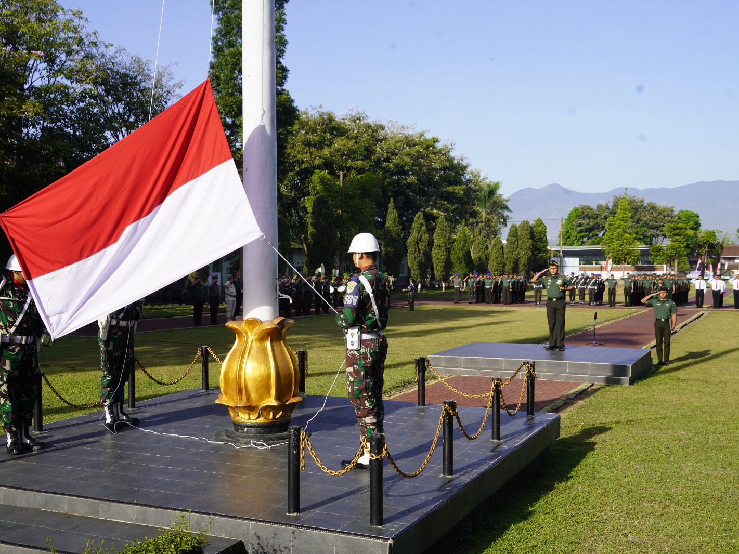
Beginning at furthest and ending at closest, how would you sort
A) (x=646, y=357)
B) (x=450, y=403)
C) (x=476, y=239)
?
(x=476, y=239), (x=646, y=357), (x=450, y=403)

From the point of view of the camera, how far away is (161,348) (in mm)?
18203

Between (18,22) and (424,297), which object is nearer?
(18,22)

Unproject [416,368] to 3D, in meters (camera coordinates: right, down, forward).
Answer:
(0.64, 1.25, 9.91)

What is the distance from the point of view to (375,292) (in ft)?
21.0

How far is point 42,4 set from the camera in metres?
27.4

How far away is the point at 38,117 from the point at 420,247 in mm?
32767

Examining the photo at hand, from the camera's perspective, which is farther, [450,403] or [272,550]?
[450,403]

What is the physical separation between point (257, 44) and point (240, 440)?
13.4 feet

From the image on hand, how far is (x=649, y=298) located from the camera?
16.3 meters

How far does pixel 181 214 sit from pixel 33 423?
151 inches

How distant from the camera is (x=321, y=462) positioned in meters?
6.73

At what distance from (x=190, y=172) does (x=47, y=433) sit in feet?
11.7

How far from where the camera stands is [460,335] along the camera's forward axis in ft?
72.3

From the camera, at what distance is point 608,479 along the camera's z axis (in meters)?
7.34

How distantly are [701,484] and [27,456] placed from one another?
258 inches

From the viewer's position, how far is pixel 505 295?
1617 inches

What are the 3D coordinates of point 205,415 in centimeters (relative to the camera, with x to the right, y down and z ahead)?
(-203, 172, 899)

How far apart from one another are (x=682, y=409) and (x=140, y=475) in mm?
7977

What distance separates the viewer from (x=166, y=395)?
10.5 m

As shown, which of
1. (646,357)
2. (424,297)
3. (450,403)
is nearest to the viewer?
(450,403)

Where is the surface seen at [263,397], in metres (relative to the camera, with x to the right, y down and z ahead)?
(-1.05, 1.20, 7.21)

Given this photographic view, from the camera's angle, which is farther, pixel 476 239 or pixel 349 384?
pixel 476 239
